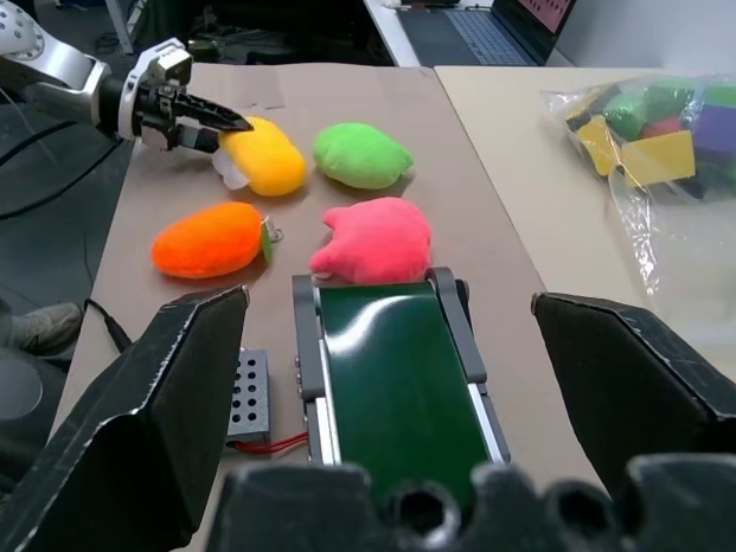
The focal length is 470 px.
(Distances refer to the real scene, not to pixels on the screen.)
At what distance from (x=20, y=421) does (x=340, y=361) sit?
1.021ft

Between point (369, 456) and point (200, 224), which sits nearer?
point (369, 456)

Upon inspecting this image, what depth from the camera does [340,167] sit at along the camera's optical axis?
45.1 cm

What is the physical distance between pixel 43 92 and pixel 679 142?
2.050 feet

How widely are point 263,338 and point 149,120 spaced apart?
243 millimetres

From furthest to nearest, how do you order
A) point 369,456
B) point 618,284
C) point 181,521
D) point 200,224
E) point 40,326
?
point 40,326, point 618,284, point 200,224, point 369,456, point 181,521

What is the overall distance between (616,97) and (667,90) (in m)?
0.051

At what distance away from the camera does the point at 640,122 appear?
0.524 metres

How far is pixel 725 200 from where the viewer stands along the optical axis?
515 mm

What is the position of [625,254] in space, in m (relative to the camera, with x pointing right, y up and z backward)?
(0.253, 0.022, -0.467)

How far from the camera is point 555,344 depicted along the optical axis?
97 millimetres

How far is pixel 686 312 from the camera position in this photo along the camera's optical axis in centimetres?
41.7

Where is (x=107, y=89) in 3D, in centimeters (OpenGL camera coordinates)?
(-24.3, 17.4, -43.2)

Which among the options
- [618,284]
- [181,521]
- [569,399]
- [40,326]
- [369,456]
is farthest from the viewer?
[40,326]

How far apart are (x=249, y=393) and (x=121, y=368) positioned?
0.246 metres

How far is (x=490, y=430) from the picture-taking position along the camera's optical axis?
26.1cm

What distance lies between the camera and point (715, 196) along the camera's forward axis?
20.28 inches

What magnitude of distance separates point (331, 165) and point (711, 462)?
0.428 m

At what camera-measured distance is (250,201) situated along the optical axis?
0.456 m

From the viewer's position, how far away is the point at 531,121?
624 millimetres

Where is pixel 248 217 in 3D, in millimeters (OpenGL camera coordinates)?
(-99, 49, -391)

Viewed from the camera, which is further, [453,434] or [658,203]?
[658,203]

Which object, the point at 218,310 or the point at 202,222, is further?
the point at 202,222
